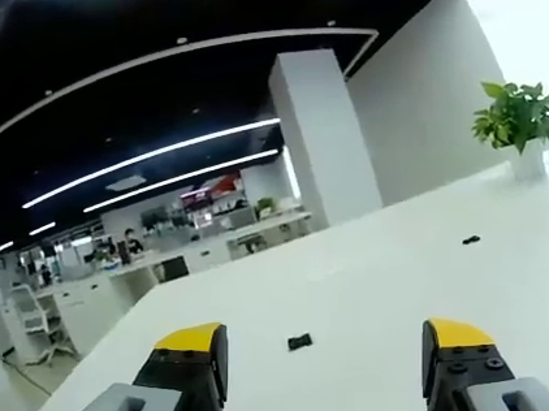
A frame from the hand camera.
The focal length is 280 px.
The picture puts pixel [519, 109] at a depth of 58.0 cm.
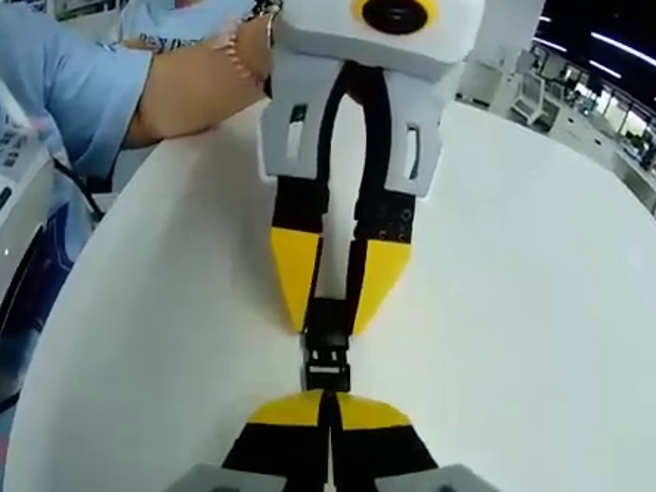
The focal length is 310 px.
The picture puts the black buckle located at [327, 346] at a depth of 15.0 cm.
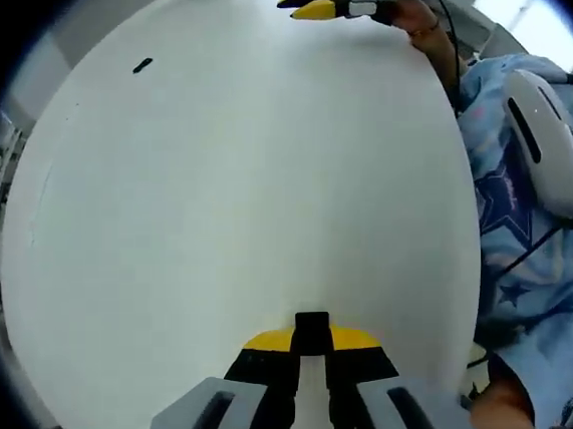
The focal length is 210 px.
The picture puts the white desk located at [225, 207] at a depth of 14.2 cm.
